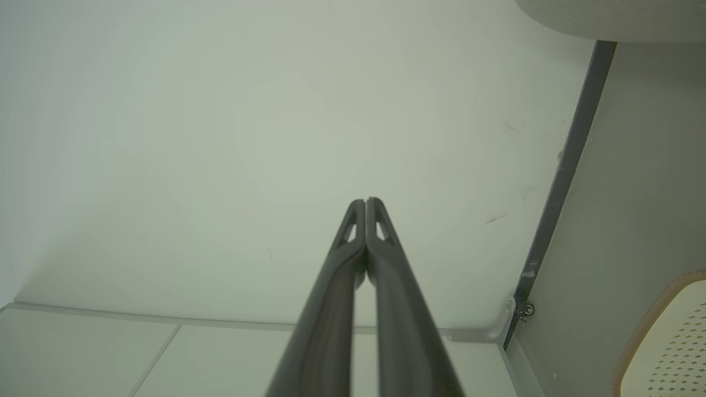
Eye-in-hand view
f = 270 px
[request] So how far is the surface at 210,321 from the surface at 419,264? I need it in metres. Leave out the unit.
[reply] 0.829
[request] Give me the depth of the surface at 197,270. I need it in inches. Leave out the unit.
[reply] 37.1
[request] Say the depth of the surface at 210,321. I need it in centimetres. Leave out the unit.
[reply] 106.1
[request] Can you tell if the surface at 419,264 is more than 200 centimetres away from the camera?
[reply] no
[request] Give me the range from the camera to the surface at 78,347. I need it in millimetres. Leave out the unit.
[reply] 932
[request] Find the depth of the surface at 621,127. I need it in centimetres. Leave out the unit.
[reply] 57.9
